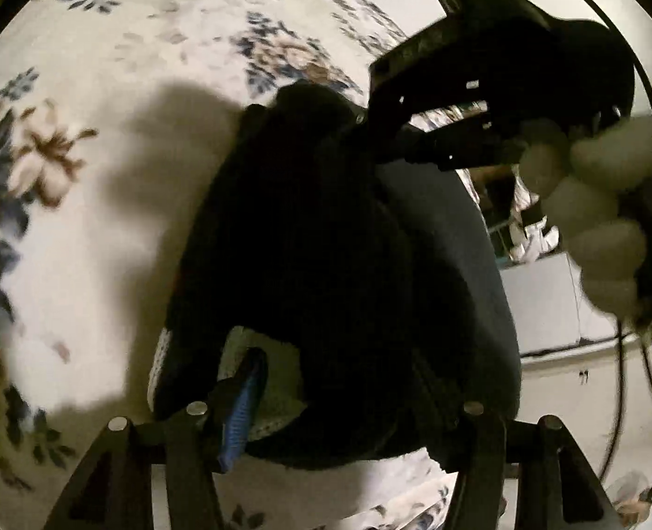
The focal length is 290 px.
**Question:** The spot at (193,258) is how far from the camera? A rough figure will do. Use a full sentence.
**Answer:** The camera sees the spot at (193,258) at a depth of 13 cm.

**Question:** Give me the depth of the spot at (569,392). A rough figure will do. Use a full sentence.
**Answer:** The image puts the spot at (569,392) at a depth of 190 cm.

**Question:** Depth to the floral bed cover near (97,221), please. A rough figure will do. Use a full sentence.
**Answer:** Relative to the camera, the floral bed cover near (97,221) sits at a depth of 11 cm.

**Question:** The spot at (537,251) or the spot at (130,266): which one is nearer the camera? Use a full sentence.
**Answer:** Comparing the spot at (537,251) and the spot at (130,266), the smaller distance from the camera belongs to the spot at (130,266).

